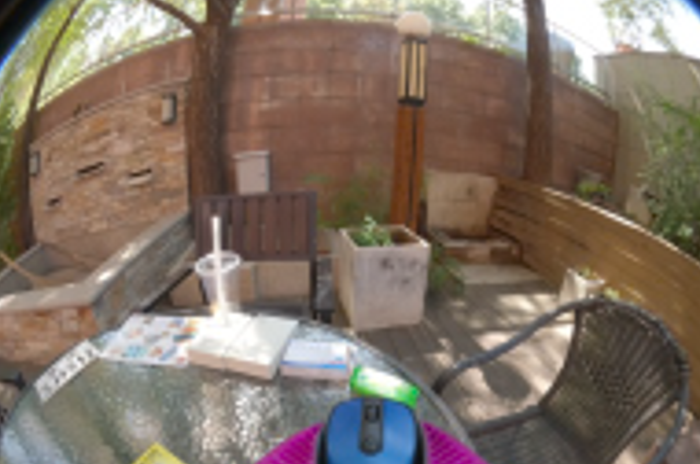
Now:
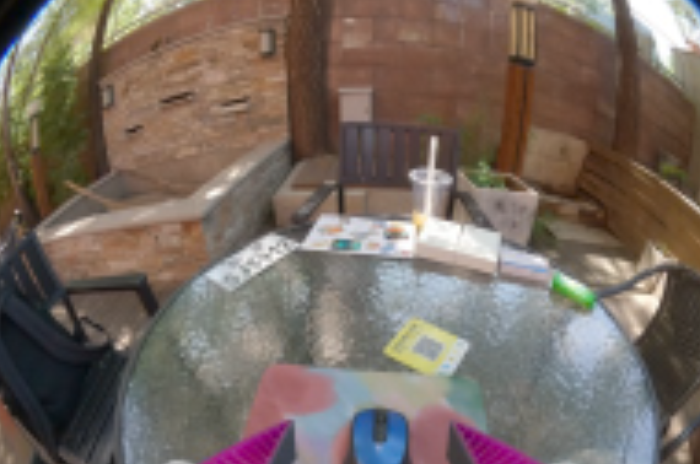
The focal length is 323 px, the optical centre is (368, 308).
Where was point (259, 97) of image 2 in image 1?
[161, 168]
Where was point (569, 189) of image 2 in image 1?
[480, 230]
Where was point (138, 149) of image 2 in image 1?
[57, 222]
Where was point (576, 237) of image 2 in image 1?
[487, 280]
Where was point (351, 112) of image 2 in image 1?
[248, 179]
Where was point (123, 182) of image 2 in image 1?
[46, 256]
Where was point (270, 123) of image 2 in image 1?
[172, 195]
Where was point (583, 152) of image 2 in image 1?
[493, 189]
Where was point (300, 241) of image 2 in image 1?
[102, 348]
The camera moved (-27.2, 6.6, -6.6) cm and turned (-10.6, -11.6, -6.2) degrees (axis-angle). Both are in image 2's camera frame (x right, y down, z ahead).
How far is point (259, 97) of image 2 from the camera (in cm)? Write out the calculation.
Match in image 1: (161, 168)
Lens distortion: too large to triangulate
Depth ≈ 251.1 cm
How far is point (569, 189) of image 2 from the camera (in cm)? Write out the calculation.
Match in image 1: (480, 230)
Lens distortion: too large to triangulate
Depth ≈ 300.9 cm
